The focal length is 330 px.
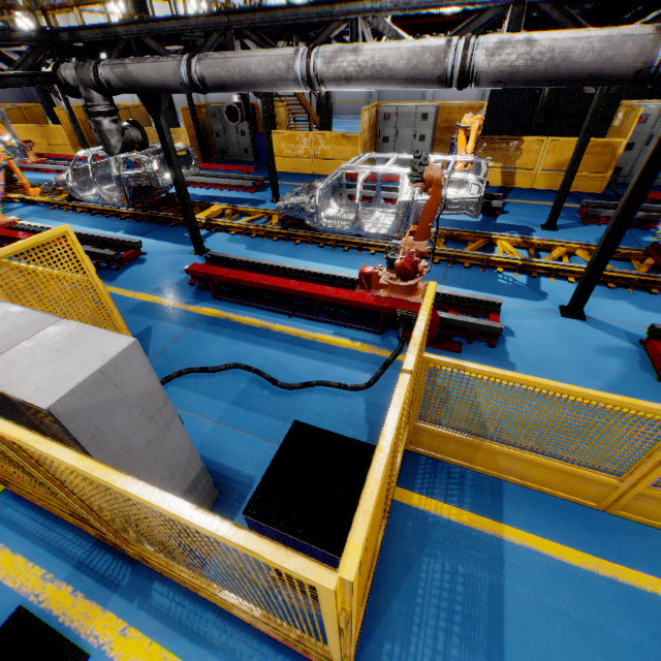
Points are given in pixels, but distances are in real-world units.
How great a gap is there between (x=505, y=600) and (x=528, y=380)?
6.13 feet

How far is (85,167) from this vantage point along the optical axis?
10.4 m

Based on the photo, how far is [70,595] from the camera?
291 cm

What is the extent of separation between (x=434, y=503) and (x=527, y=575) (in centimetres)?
91

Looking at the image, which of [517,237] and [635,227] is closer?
[517,237]

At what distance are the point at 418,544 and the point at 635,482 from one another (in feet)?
6.55

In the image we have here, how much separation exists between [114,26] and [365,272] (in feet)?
19.7

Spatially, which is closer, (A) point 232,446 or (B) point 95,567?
(B) point 95,567

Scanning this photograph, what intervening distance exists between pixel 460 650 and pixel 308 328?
424cm

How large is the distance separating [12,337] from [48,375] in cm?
61

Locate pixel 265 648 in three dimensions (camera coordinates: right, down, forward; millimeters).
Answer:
(-508, 2500, 2602)

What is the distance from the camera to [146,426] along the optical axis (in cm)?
239

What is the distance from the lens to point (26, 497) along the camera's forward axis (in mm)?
3541

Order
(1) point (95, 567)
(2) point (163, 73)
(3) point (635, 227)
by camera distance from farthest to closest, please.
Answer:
(3) point (635, 227), (2) point (163, 73), (1) point (95, 567)

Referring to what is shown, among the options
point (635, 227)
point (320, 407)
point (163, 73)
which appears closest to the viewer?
point (320, 407)

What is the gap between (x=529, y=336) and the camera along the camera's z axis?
534cm

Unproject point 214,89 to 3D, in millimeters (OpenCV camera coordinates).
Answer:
(-1831, -3800, 5207)

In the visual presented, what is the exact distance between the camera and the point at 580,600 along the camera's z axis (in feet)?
9.05

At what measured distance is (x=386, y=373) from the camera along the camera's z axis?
4.82m

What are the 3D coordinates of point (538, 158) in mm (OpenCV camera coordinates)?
(6656, -5500, 10570)

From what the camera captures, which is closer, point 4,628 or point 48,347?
point 48,347

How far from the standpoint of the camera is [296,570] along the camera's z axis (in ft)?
3.61

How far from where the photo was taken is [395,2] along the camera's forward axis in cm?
420
